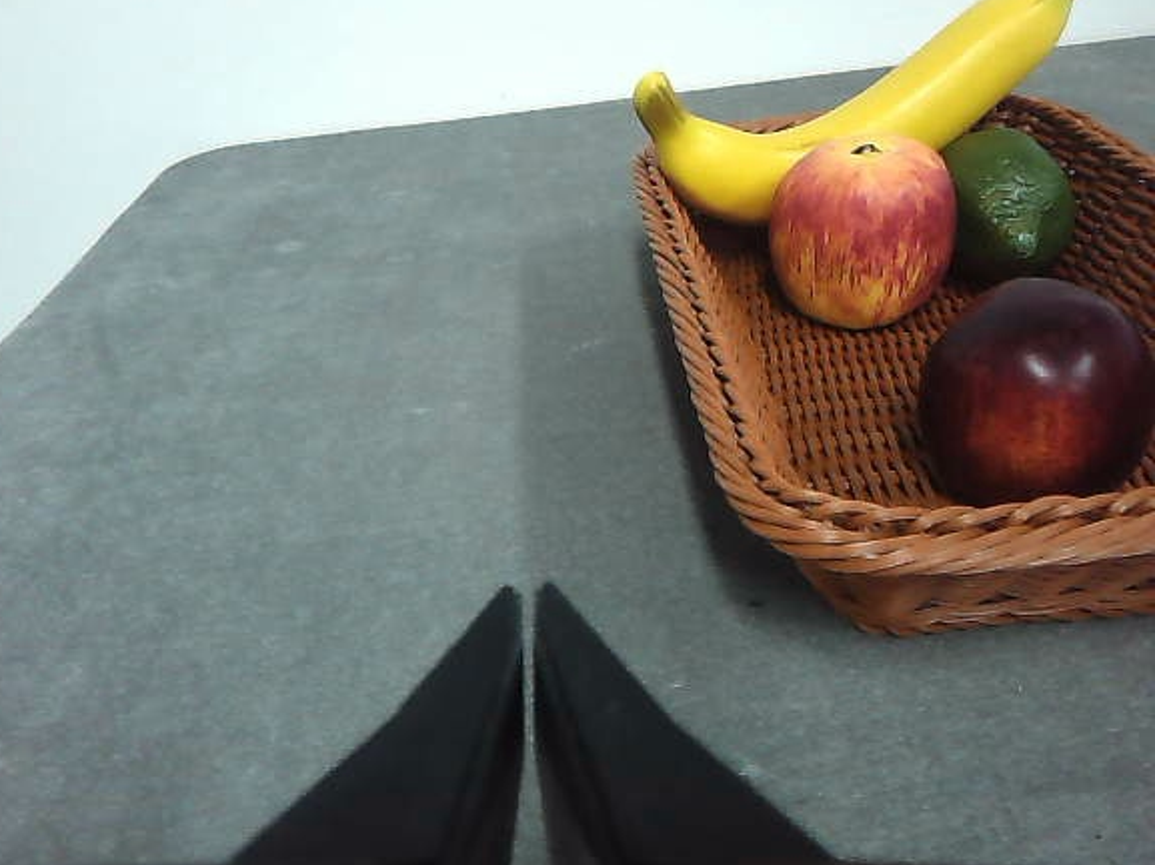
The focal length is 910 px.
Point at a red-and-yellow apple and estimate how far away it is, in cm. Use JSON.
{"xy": [863, 207], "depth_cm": 33.1}
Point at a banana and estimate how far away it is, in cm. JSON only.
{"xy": [725, 171], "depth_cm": 38.2}
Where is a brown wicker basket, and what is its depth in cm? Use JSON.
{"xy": [805, 403], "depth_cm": 33.1}
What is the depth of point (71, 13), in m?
0.66
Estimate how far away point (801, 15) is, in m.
0.67
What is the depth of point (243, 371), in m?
0.42
